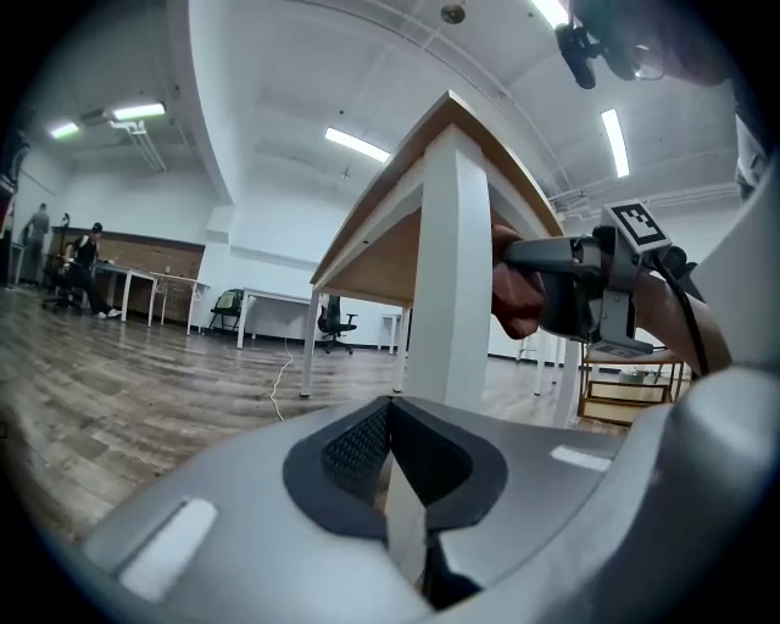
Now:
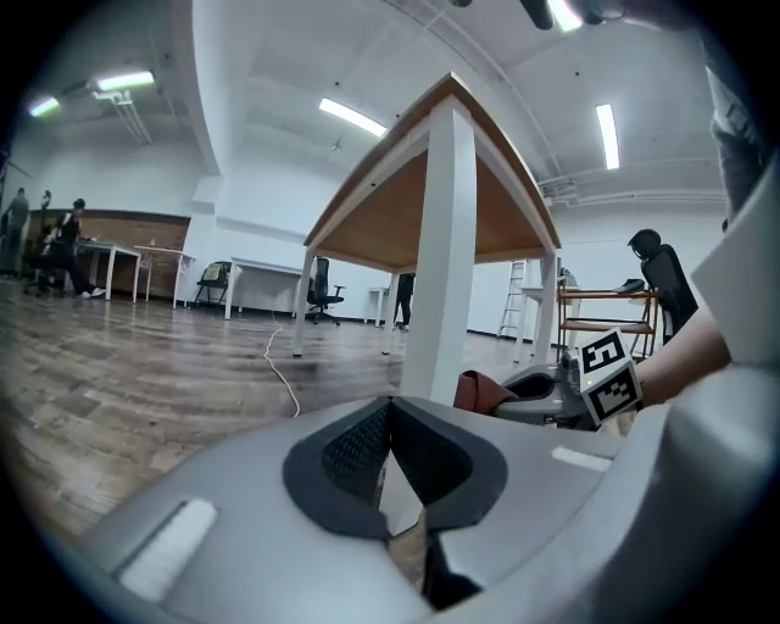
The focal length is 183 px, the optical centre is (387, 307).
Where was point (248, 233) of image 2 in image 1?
[261, 262]
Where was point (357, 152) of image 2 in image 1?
[365, 180]
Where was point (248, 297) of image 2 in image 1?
[261, 325]
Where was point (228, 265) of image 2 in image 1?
[241, 293]
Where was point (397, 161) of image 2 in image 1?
[390, 217]
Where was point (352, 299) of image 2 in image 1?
[365, 325]
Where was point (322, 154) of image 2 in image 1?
[331, 182]
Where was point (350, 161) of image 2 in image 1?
[358, 188]
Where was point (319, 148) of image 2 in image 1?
[329, 176]
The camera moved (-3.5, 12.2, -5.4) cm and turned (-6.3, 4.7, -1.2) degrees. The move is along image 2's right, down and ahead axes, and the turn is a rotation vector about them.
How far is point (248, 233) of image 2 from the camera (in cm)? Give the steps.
Match in image 1: (261, 262)
Lens distortion: too large to triangulate
Depth ≈ 248.5 cm
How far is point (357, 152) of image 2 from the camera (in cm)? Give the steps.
Match in image 1: (365, 180)
Lens distortion: too large to triangulate
Depth ≈ 279.0 cm
